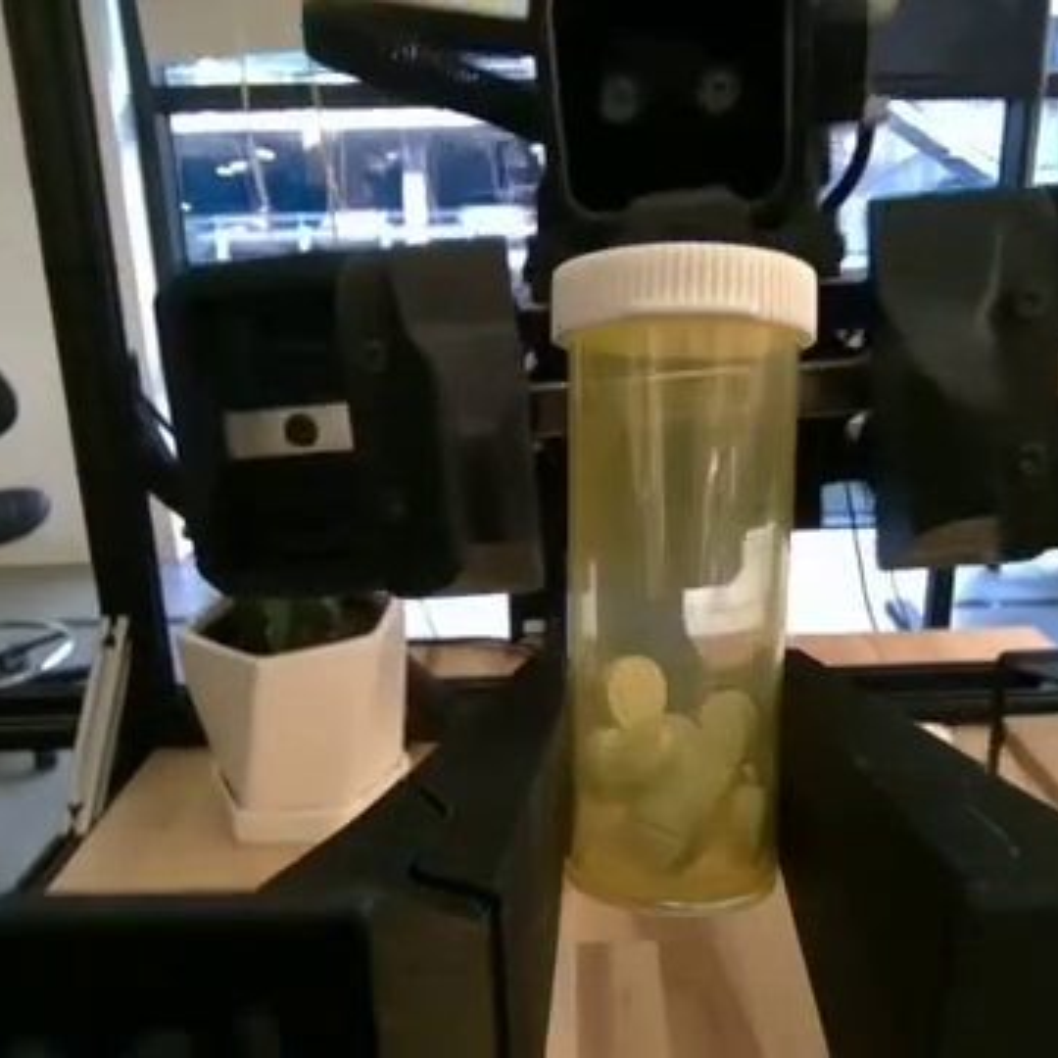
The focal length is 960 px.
Prompt: Provide the 3D position vector of the yellow bottle in the camera's frame, axes x right, y down, z forward, in cm.
Response: (1.0, -2.0, 9.0)

